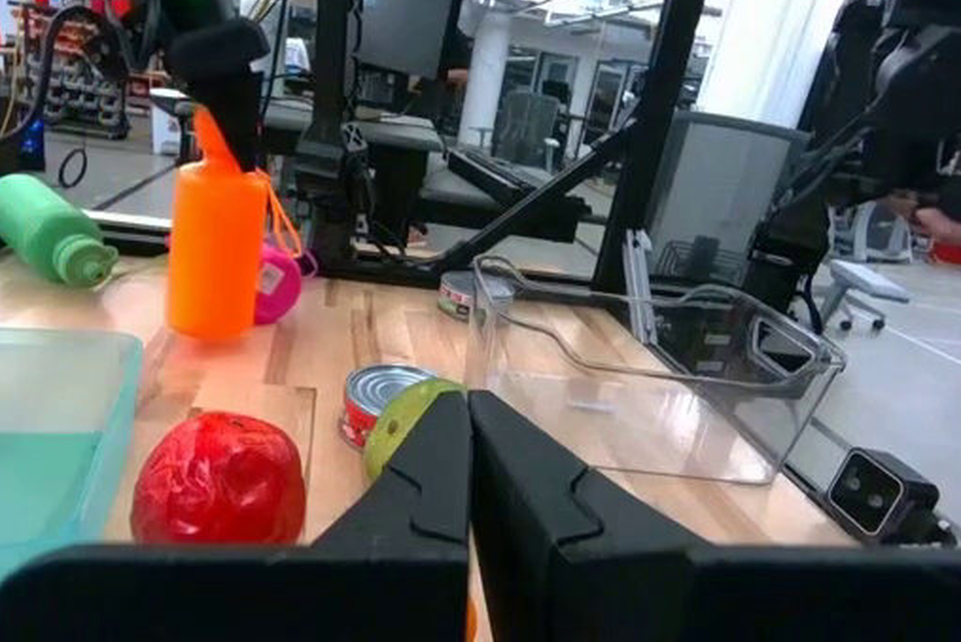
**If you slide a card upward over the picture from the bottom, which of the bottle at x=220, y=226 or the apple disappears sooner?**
the apple

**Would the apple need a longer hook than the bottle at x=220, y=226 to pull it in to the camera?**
no

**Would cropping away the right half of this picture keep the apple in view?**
yes

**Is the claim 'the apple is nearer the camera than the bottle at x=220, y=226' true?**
yes

